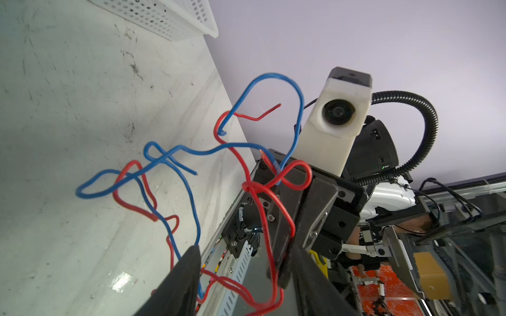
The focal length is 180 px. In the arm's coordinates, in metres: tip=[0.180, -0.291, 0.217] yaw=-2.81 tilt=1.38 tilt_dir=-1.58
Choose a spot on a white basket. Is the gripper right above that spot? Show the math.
White basket: at (141, 11)
Where the gripper would land: (65, 288)
Gap right in the image ≈ -0.113 m (measured parallel to the ground, though from here the point appears right of the landing spot)
Gap up in the image ≈ 0.351 m
Image right, in the arm's axes = (cos(yaw), sin(yaw)) = (cos(-2.81), sin(-2.81)) = (-0.946, -0.326)
Image up, in the arm's axes = (-sin(yaw), cos(yaw)) = (0.326, -0.946)
Move = gap right * image right + gap up * image up = -0.113 * (-0.946, -0.326) + 0.351 * (0.326, -0.946) = (0.221, -0.295) m
Goal = tip + move = (0.180, -0.291) + (0.221, -0.295) = (0.401, -0.586) m
Distance to move = sqrt(0.221^2 + (-0.295)^2) = 0.369 m
Lined up (within 0.02 m)? 0.369 >= 0.02, so no
